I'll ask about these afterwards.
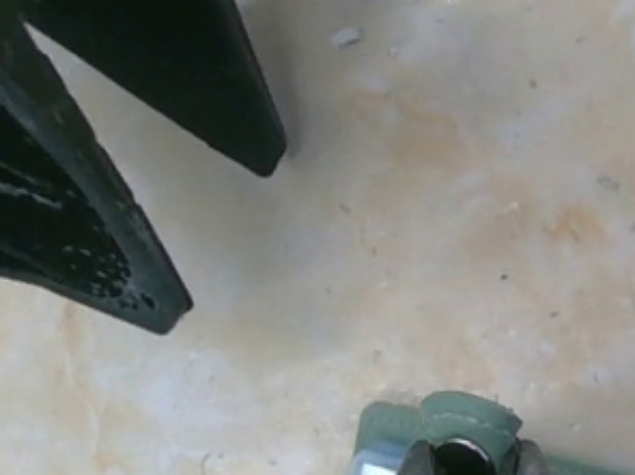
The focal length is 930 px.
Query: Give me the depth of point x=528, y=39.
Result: 252 millimeters
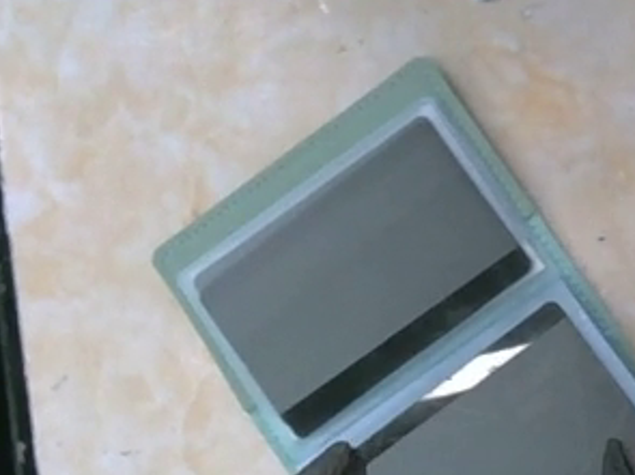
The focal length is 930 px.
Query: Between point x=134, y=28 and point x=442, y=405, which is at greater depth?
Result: point x=134, y=28
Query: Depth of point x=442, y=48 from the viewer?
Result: 285 millimeters
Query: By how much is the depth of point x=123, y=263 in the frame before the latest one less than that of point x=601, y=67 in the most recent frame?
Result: 69 millimeters
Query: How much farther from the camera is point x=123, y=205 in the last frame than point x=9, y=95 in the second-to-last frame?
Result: 140 millimeters
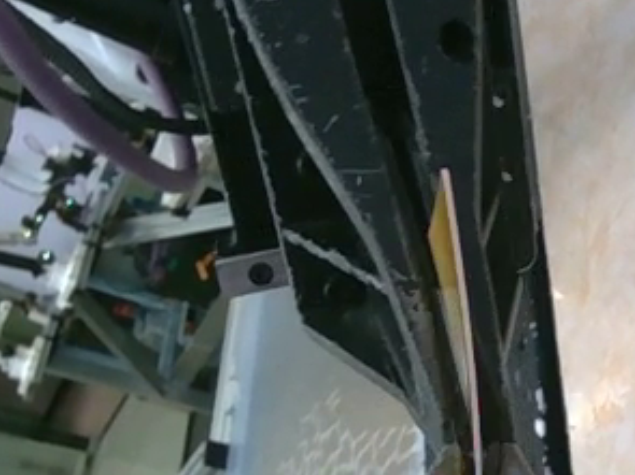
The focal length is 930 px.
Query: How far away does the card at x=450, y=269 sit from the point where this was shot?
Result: 163 millimeters
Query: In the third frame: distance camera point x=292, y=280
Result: 214 millimeters
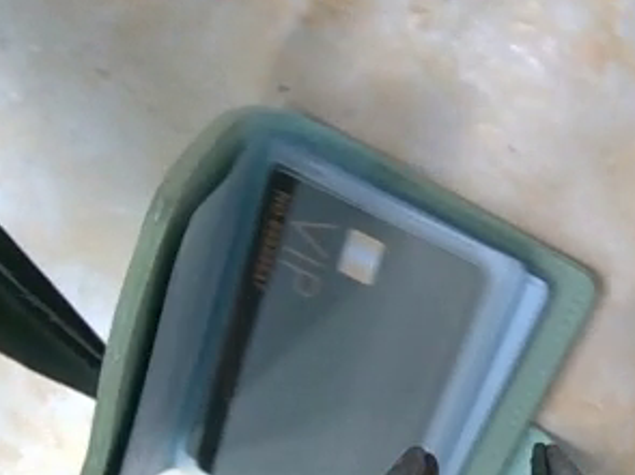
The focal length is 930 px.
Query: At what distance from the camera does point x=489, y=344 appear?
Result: 212 millimeters
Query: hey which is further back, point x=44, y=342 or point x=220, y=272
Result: point x=220, y=272
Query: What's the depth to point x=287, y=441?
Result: 247 millimeters
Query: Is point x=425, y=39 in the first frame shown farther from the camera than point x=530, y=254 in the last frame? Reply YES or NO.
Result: YES
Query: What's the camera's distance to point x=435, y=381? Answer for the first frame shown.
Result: 241 millimeters
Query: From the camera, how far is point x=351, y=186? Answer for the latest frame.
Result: 219 millimeters
